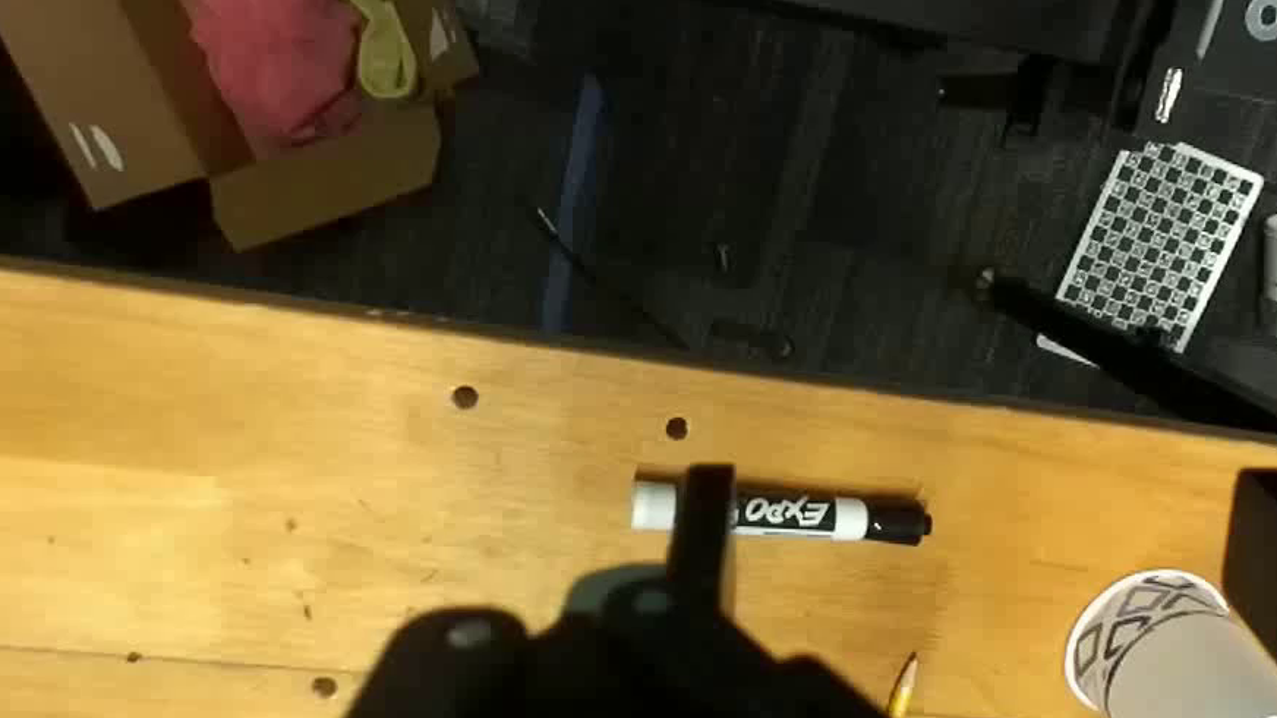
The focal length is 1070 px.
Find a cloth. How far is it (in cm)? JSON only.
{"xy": [273, 27], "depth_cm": 103.7}
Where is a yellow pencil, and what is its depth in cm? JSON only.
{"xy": [910, 671], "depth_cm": 46.2}
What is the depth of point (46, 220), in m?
1.070
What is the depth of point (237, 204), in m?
1.016
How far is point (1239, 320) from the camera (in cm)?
142.4
